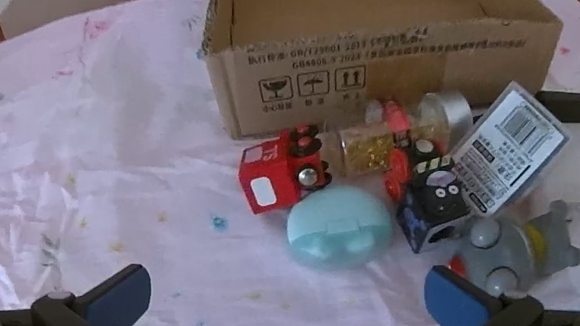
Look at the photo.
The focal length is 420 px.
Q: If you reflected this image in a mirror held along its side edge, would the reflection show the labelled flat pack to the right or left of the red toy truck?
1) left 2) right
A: 1) left
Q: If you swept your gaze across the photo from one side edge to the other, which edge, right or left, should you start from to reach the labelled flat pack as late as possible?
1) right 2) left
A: 2) left
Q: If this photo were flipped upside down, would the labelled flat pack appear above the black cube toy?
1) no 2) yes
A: 1) no
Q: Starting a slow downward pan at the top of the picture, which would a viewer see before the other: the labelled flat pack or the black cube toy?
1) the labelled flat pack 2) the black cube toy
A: 1) the labelled flat pack
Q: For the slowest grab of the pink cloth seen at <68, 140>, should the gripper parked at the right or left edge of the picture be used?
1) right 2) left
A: 1) right
